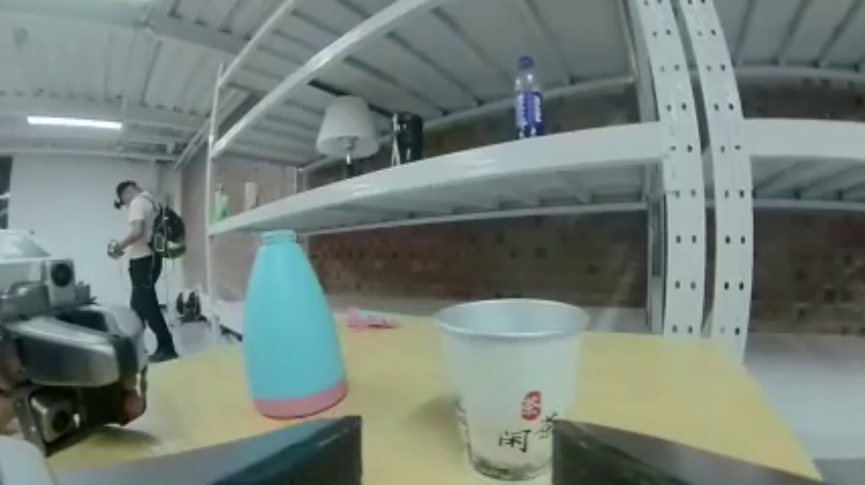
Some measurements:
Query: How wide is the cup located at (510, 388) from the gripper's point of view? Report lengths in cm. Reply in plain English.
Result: Edge to edge, the cup located at (510, 388) spans 5.5 cm.
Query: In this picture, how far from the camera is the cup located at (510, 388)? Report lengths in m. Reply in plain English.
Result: Measured from the camera, the cup located at (510, 388) is 0.125 m away.
